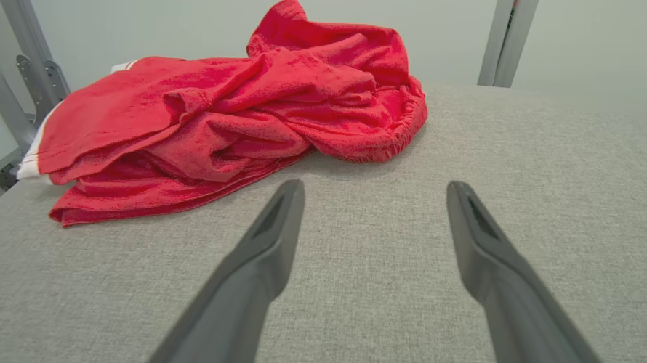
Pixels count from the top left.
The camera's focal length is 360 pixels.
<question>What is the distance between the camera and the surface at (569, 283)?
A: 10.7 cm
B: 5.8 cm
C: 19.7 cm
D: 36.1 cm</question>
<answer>C</answer>
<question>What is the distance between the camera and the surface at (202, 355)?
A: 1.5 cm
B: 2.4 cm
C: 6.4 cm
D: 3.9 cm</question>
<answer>C</answer>
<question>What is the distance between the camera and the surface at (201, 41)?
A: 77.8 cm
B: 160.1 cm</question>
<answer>A</answer>
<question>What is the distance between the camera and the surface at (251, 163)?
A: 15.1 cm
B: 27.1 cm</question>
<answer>B</answer>
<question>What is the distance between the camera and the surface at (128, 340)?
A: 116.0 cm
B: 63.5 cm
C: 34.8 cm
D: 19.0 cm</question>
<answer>D</answer>
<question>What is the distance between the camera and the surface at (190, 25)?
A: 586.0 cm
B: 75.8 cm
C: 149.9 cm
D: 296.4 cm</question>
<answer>B</answer>
